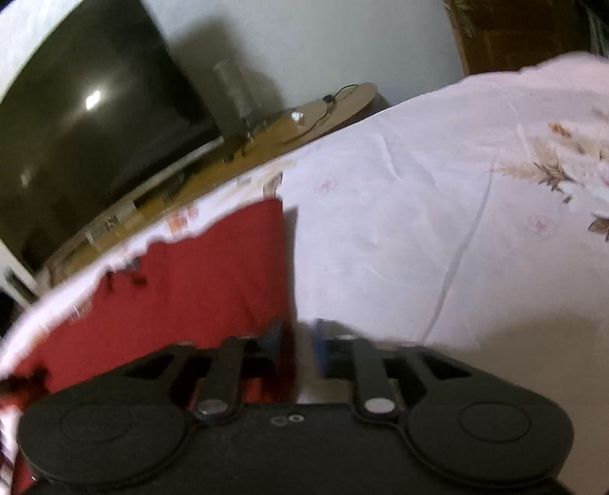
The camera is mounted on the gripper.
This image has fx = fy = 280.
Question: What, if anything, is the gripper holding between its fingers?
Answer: The gripper doesn't appear to be holding anything between its fingers.

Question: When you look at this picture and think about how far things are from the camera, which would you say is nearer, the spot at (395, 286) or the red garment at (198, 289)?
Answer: The spot at (395, 286) is closer.

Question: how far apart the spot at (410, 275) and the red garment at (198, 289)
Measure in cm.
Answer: 15.7 centimeters or so.

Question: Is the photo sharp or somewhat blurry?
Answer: Somewhat blurry

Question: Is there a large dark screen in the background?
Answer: Yes, at the upper left

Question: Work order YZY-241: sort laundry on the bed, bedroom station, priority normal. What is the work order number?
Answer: YZY-241

